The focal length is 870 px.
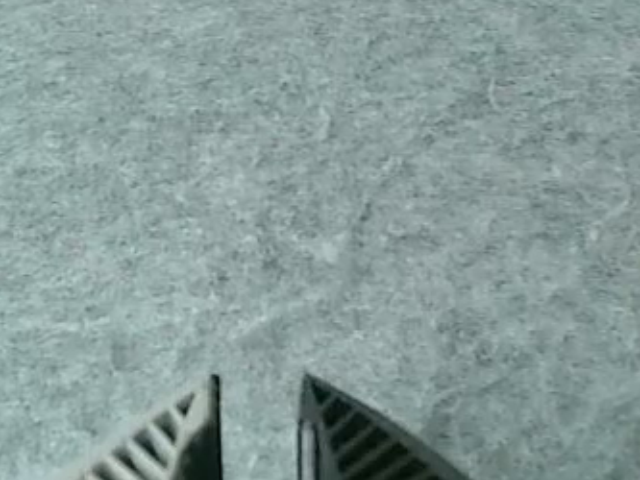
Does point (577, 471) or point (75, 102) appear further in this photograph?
point (75, 102)

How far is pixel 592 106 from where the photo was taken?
1.055ft

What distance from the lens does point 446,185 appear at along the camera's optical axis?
0.301 m

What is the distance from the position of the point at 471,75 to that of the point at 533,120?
3.3 centimetres

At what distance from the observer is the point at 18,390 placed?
10.41 inches

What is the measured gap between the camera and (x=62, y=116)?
1.108 ft

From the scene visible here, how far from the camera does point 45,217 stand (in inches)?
12.08

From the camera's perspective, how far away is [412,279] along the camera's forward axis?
277mm

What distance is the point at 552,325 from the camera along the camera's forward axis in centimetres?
26.1

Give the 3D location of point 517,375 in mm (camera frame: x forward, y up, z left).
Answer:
(250, -39, -57)

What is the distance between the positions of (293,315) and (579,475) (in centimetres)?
9.6

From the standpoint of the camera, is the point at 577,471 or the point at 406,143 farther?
the point at 406,143

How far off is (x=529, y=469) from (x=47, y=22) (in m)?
0.276

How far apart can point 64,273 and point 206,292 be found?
2.00 inches

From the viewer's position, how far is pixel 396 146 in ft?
1.032

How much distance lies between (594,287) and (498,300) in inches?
1.18

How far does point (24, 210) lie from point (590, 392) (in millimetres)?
201

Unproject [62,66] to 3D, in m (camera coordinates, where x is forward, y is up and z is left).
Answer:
(0.357, 0.071, 0.106)

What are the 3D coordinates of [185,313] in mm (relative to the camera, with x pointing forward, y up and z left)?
(275, -24, 43)

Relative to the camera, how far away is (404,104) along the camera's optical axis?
32.9cm
